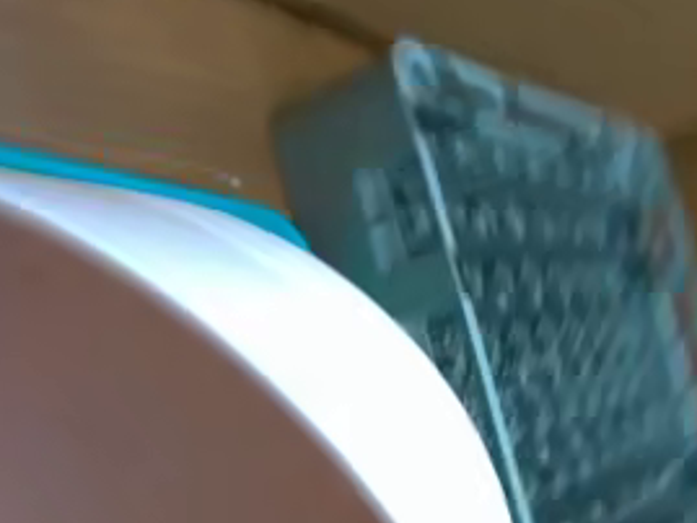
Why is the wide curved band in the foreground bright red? The wide curved band in the foreground is white, not red.
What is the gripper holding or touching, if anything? Can't tell; no gripper clearly visible
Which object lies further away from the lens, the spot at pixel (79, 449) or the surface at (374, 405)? The spot at pixel (79, 449) is deeper.
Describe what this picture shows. A blurry close-up shows a wide white curved band around a brown area, with a teal edge behind it and a grey-blue object resembling a keyboard near a brown surface.
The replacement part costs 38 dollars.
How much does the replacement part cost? The replacement part costs 38 dollars.
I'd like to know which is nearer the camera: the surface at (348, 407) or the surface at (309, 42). Closer: the surface at (348, 407)
